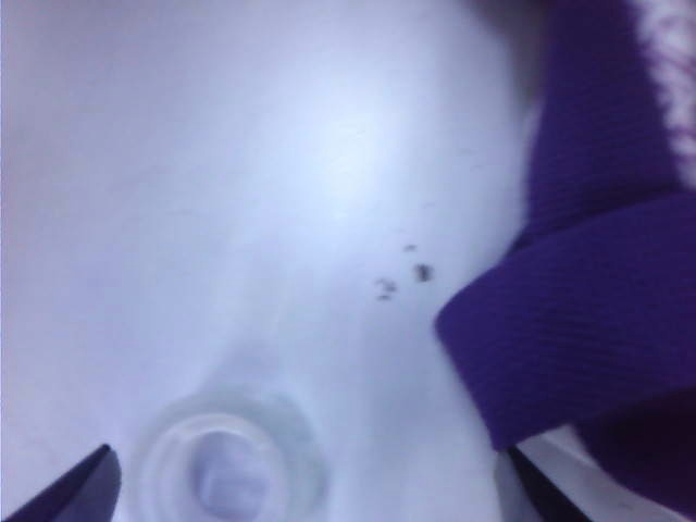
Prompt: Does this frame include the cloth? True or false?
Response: True

